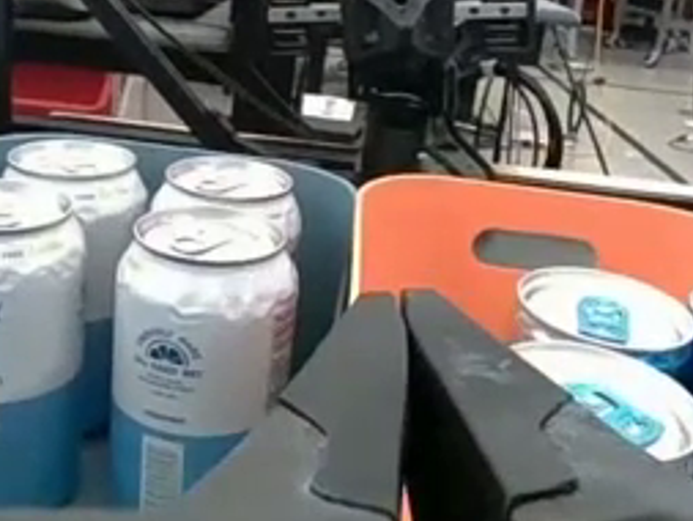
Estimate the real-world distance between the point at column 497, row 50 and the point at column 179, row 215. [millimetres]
333 millimetres
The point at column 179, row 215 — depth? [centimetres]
34.4 centimetres
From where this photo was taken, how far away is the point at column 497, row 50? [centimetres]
60.4 centimetres
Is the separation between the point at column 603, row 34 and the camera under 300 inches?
Yes
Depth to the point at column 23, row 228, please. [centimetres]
31.5 centimetres
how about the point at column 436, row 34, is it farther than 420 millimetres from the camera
Yes
